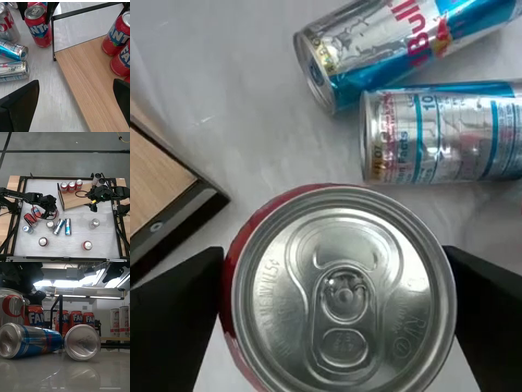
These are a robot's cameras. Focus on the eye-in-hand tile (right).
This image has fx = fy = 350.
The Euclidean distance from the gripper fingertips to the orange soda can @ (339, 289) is 22 mm.
